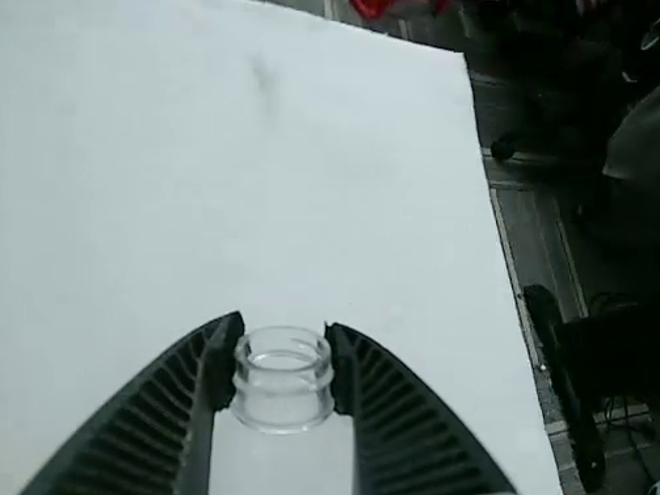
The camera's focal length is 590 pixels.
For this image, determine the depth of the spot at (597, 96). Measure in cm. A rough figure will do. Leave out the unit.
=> 177
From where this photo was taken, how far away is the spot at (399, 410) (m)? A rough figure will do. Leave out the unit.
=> 0.11
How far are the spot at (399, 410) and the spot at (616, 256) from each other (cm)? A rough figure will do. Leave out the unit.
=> 179
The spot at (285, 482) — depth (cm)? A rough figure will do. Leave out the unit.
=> 33
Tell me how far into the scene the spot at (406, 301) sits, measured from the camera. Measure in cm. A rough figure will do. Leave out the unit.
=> 41
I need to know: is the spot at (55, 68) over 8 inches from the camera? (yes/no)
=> Yes.
